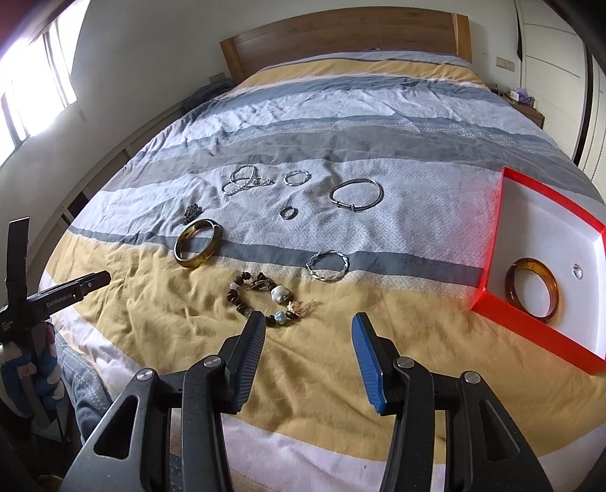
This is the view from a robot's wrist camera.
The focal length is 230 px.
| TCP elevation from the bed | 0.065 meters |
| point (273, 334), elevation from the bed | 0.000 meters |
